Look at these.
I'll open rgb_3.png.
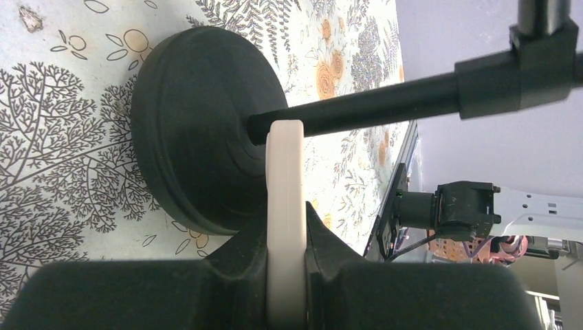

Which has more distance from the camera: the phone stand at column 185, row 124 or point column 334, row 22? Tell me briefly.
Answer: It's point column 334, row 22.
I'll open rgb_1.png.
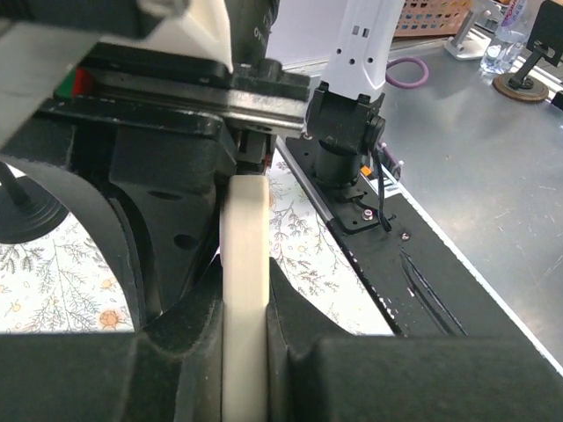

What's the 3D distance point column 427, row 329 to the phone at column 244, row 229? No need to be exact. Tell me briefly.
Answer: About 38 centimetres, straight-line.
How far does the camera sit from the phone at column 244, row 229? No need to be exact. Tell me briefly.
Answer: Close to 10 centimetres.
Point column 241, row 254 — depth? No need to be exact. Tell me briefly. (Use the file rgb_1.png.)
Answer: Its depth is about 10 centimetres.
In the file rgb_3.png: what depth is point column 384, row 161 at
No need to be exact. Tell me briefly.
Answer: 49 centimetres.
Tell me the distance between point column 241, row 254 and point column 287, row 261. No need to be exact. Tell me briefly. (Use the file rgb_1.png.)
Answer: Just about 37 centimetres.
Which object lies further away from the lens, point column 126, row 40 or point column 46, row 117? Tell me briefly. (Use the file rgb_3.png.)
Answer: Point column 126, row 40 is the farther one.
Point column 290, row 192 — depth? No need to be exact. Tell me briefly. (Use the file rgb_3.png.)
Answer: That's 9 centimetres.
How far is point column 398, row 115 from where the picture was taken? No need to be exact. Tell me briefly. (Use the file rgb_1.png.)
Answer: It's 67 centimetres away.
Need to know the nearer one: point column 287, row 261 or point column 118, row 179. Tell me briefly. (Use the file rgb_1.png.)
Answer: It looks like point column 118, row 179 is nearer.
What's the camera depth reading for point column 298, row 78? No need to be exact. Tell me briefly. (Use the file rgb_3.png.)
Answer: Approximately 25 centimetres.
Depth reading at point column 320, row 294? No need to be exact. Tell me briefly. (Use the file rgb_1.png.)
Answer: Somewhere near 43 centimetres.
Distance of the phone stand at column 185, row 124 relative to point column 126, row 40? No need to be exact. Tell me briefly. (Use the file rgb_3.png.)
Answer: Somewhere around 4 centimetres.
